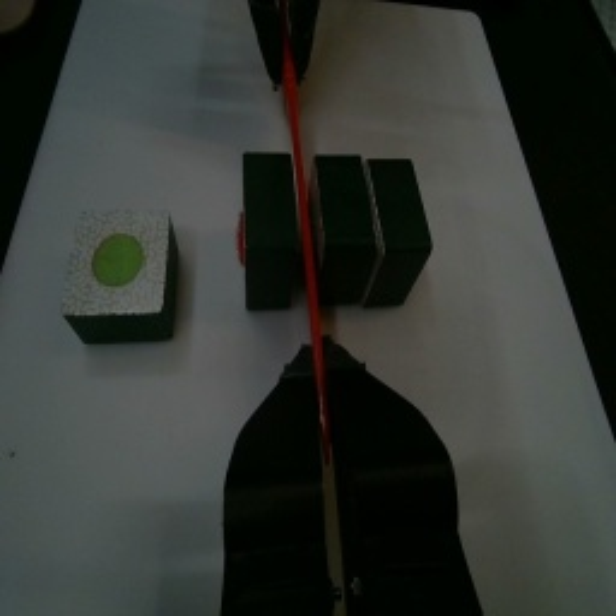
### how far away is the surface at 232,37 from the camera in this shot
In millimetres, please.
203 millimetres.

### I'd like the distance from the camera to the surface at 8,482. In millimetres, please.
119 millimetres.

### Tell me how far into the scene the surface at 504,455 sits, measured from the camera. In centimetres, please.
13.6 centimetres.

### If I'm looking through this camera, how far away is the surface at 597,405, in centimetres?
14.9 centimetres.

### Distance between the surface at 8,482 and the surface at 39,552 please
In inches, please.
0.8 inches.

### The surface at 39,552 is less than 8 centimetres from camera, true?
No.

